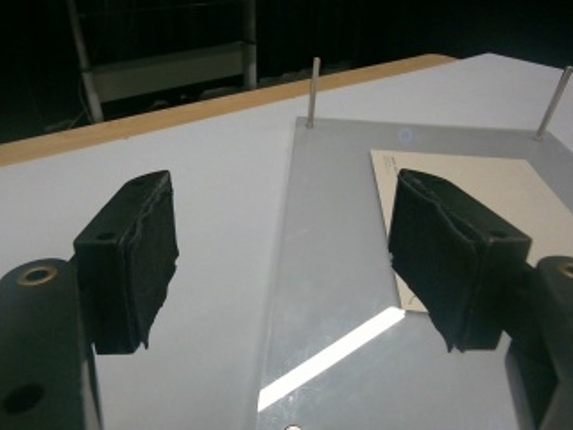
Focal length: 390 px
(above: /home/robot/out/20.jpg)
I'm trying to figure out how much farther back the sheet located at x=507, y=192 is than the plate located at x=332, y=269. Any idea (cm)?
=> It's 7.9 centimeters farther away.
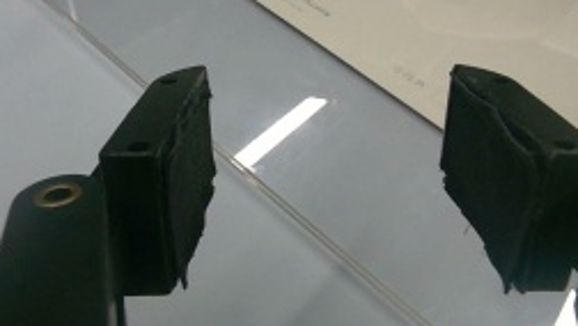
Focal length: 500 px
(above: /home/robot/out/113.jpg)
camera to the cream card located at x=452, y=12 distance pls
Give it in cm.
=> That's 24.1 centimeters.
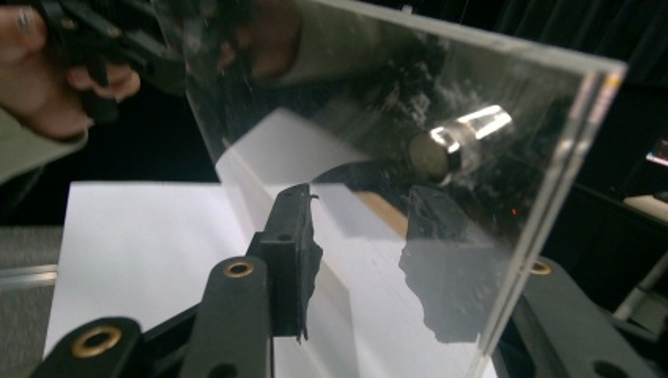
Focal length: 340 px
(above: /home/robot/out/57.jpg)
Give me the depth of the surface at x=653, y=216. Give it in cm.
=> Roughly 92.0 centimeters from the viewpoint.
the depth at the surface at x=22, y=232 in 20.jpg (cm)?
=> It's roughly 24.3 centimeters from the lens.
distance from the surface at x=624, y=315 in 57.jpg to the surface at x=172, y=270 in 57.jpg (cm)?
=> The distance is about 176.9 centimeters.
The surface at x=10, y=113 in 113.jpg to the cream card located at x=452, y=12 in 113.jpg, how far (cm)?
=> Roughly 20.0 centimeters.
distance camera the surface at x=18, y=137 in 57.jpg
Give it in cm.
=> Roughly 30.2 centimeters.
